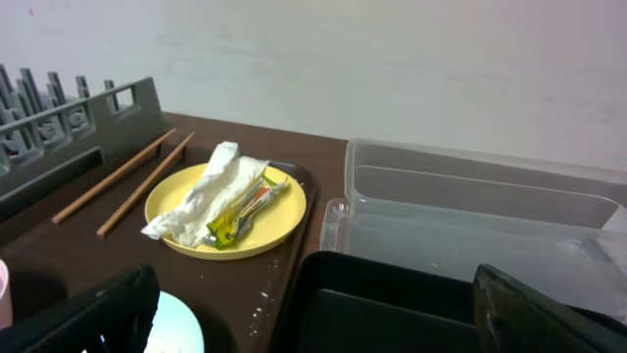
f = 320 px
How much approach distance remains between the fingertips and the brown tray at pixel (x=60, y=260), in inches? The brown tray at pixel (x=60, y=260) is 6.6 in ahead.
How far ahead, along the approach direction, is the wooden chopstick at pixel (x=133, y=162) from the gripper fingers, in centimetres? Approximately 34.5 cm.
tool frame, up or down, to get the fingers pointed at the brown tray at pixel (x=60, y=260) In the gripper's frame, pointing straight at the brown tray at pixel (x=60, y=260) requires the gripper to move down.
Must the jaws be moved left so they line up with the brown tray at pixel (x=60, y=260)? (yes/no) yes
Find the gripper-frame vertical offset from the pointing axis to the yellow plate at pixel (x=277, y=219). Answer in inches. The up/down move of the end effector in its own frame that lines it up with the yellow plate at pixel (x=277, y=219) is 5.3 in down.
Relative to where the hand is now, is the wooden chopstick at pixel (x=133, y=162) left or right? Should be left.
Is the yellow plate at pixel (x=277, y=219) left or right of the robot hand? Left for the yellow plate at pixel (x=277, y=219).
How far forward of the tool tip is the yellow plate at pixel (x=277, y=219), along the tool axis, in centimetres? About 25.1 cm along the axis.
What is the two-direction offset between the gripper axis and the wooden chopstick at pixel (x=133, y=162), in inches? The in-plane displacement from the gripper axis to the wooden chopstick at pixel (x=133, y=162) amounts to 10.1 in to the left and 3.9 in down.
